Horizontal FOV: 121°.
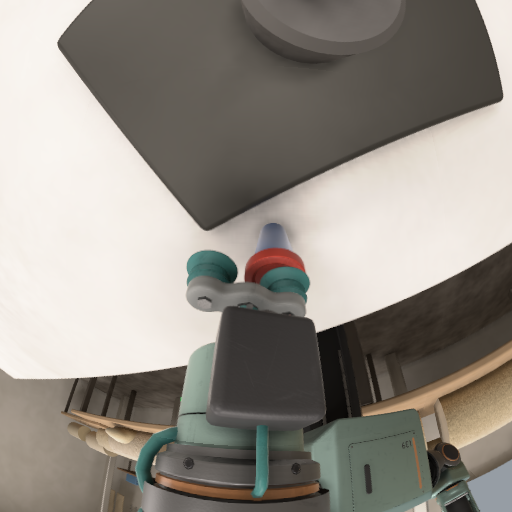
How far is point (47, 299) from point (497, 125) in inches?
23.62

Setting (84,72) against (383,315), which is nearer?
(84,72)

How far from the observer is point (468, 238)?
191mm

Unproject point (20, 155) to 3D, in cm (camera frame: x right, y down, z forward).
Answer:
(-22.9, -9.8, 14.0)

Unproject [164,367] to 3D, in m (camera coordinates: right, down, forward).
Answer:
(-0.166, 0.203, 0.387)

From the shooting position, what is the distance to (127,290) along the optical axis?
25.2 cm

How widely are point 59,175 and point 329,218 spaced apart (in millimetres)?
242

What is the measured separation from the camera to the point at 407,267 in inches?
8.63

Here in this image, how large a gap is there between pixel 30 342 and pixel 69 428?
363.0cm

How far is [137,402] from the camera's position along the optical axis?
354.4 centimetres

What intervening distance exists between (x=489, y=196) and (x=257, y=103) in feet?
0.782

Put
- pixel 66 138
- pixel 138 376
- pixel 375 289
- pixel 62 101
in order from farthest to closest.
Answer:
pixel 138 376
pixel 375 289
pixel 66 138
pixel 62 101

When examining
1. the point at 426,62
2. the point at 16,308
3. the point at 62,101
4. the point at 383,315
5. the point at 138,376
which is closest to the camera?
the point at 426,62

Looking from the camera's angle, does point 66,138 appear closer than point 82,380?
Yes

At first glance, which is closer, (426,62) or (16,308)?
(426,62)

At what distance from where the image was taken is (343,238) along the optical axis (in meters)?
0.199

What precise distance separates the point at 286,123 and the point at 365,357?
7.744 ft

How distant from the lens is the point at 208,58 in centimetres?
10.2

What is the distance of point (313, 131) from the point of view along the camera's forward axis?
0.130 meters

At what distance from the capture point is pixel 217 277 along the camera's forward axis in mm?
133

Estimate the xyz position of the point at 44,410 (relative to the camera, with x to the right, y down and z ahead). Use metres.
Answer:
(-3.431, 2.506, 2.263)

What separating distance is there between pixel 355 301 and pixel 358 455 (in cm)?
36.4

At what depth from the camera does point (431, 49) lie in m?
0.083
